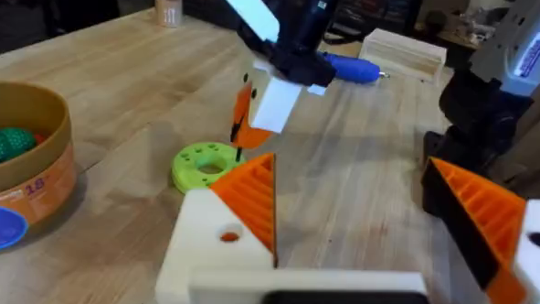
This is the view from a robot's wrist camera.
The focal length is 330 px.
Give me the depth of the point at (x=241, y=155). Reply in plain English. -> In camera coordinates, the point at (x=241, y=155) has a depth of 42.9 cm.
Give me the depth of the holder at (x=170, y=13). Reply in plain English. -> In camera coordinates, the holder at (x=170, y=13) has a depth of 74.6 cm.
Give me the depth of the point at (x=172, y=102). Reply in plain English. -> In camera coordinates, the point at (x=172, y=102) has a depth of 52.4 cm.
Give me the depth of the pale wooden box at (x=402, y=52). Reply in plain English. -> In camera coordinates, the pale wooden box at (x=402, y=52) has a depth of 77.7 cm.
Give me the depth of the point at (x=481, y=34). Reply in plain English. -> In camera coordinates, the point at (x=481, y=34) has a depth of 158.9 cm.
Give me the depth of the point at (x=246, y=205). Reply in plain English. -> In camera coordinates, the point at (x=246, y=205) has a depth of 13.1 cm.
